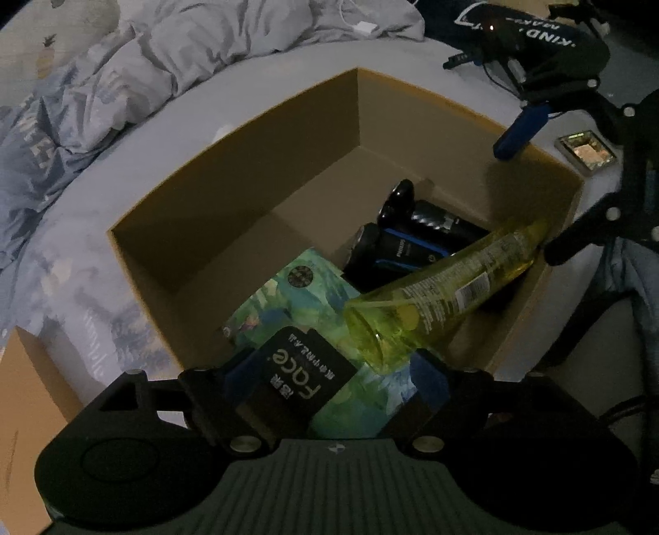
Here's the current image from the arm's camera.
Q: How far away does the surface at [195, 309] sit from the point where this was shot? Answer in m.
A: 0.294
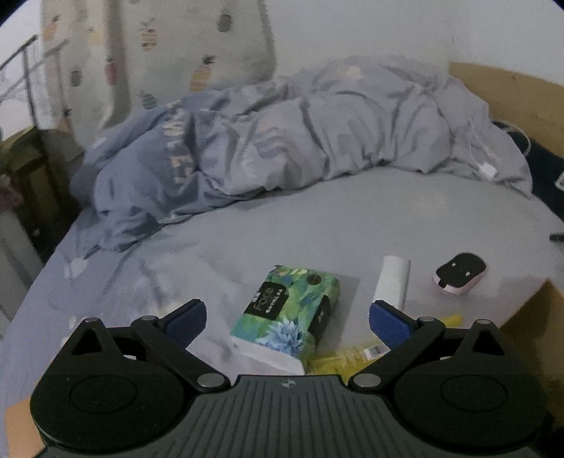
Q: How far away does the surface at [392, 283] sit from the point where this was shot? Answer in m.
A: 0.380
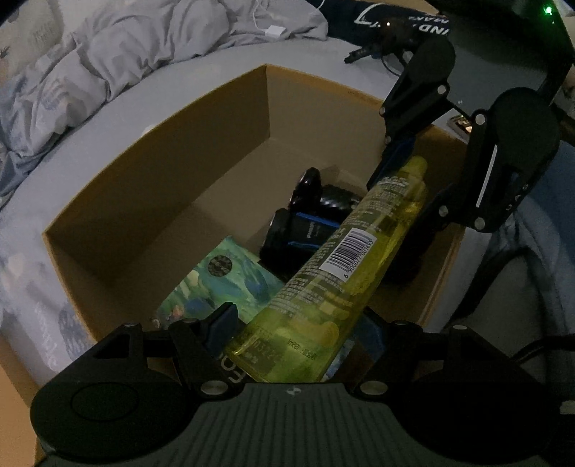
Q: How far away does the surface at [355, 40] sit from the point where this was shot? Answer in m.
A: 0.649
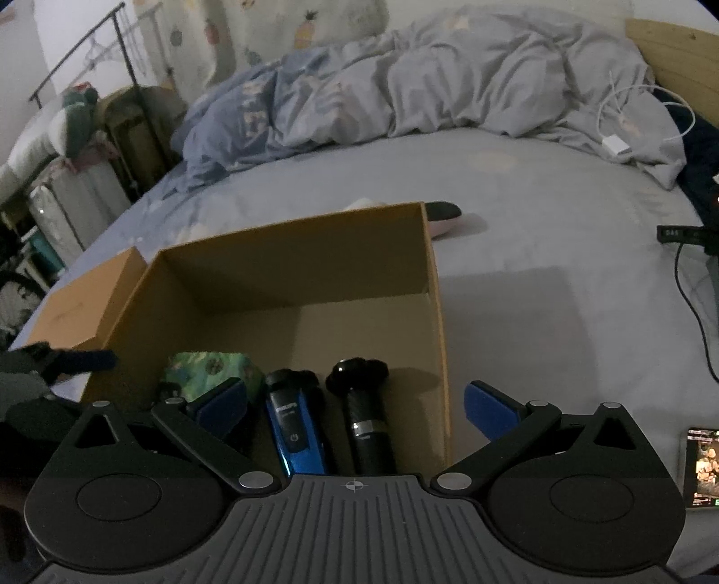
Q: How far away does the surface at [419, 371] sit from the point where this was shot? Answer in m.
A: 0.306
